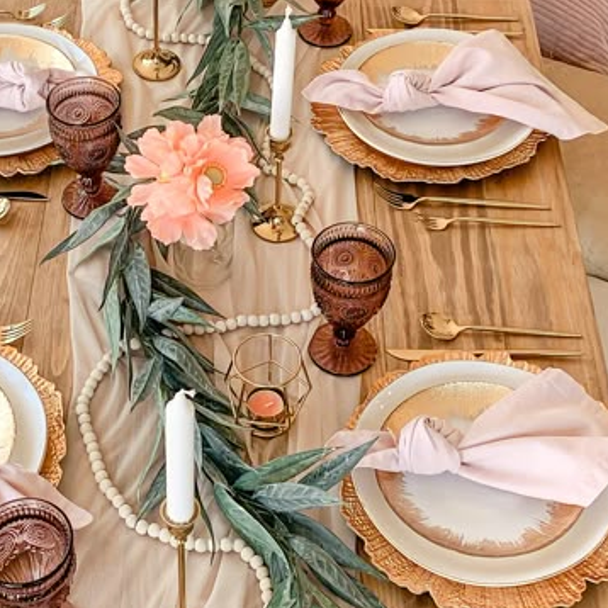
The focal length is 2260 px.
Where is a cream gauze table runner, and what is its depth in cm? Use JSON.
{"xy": [218, 588], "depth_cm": 237.4}
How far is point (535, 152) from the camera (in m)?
2.86
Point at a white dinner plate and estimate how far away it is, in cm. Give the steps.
Pixel: (464, 505)
Opposite edges: (376, 393), (552, 576)
Size in the image = √((552 − 376)² + (576 − 393)²) = 254 px
Real size ≈ 27.1 cm
Distance from the camera = focal length × real size / size in the image = 2260 × 27.1 / 254 = 241.1 cm
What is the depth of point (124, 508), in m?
2.45
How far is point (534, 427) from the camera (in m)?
2.42
